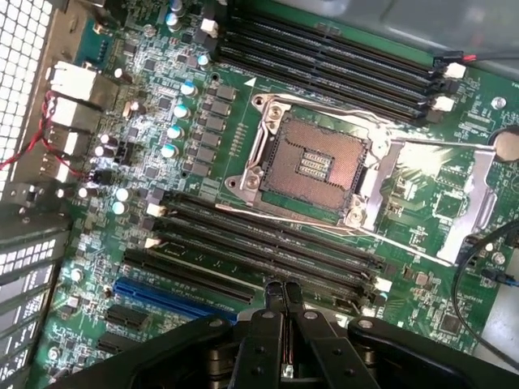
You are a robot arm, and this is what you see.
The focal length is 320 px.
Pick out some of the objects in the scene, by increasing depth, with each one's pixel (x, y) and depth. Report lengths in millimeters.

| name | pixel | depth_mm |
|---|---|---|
| black cable | [504, 54] | 182 |
| red and black wire | [47, 111] | 183 |
| red and black wire | [446, 57] | 191 |
| green motherboard | [158, 113] | 210 |

